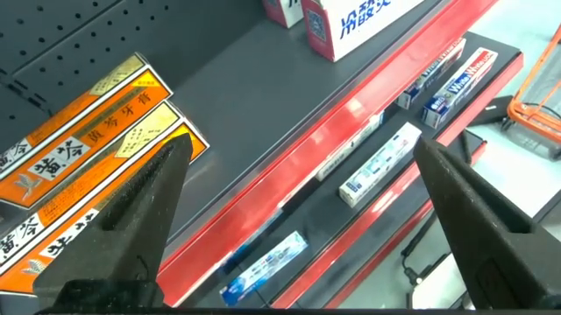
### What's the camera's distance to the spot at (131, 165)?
Maybe 0.230 meters.

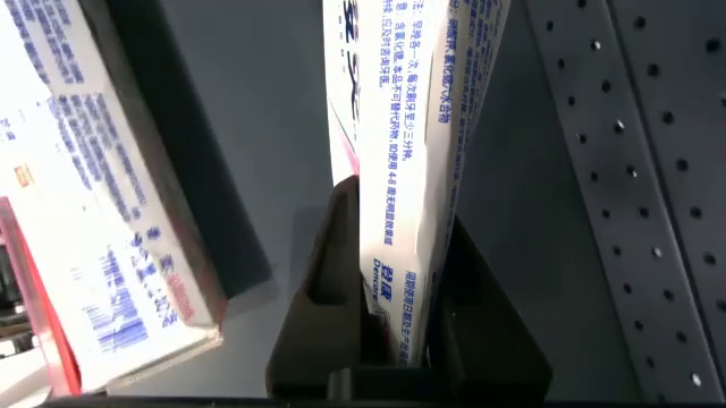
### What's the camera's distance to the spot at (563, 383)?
Maybe 0.230 meters.

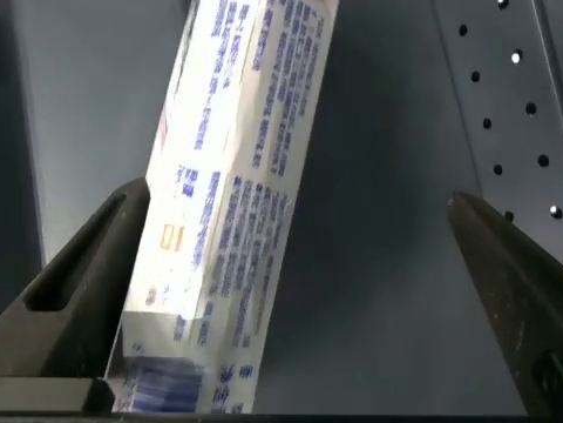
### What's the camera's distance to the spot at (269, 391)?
Maybe 0.182 meters.

